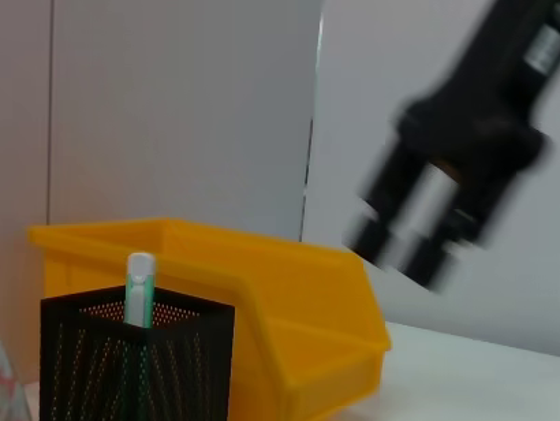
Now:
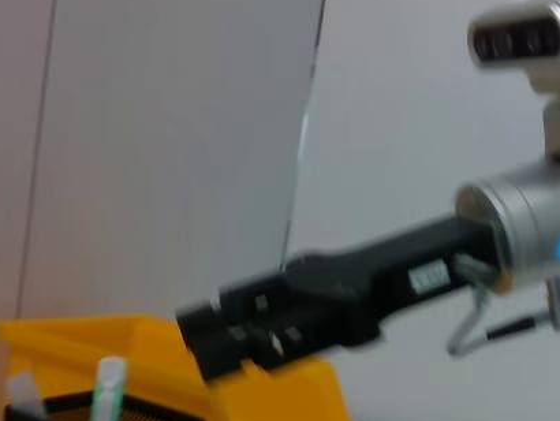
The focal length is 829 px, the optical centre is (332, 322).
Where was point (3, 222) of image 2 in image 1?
[25, 126]
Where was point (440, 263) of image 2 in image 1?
moved
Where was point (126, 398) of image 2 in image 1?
[157, 290]
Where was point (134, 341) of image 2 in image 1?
[162, 241]
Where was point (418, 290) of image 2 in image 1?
moved
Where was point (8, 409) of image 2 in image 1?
[44, 301]
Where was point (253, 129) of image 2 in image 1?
[270, 22]
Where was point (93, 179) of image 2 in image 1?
[111, 80]
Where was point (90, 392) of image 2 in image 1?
[123, 287]
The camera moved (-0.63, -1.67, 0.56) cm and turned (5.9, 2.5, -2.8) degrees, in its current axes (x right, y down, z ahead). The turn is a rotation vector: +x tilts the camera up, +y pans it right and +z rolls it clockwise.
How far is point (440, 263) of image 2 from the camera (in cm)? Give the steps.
Match in image 1: it moved, so can't triangulate
Depth ≈ 39.5 cm
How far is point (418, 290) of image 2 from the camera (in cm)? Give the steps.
Match in image 1: it moved, so can't triangulate
Depth ≈ 39.5 cm
